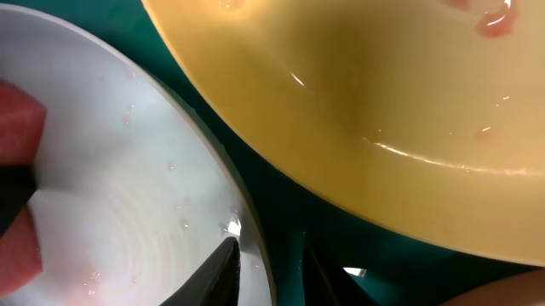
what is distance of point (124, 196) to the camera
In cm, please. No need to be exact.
11 centimeters
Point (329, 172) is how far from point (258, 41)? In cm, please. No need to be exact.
4 centimeters
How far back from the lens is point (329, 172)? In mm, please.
72 millimeters
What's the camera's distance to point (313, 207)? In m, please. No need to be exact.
0.09 meters
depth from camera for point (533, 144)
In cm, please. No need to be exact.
7 centimeters
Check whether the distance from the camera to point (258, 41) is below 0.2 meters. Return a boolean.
True
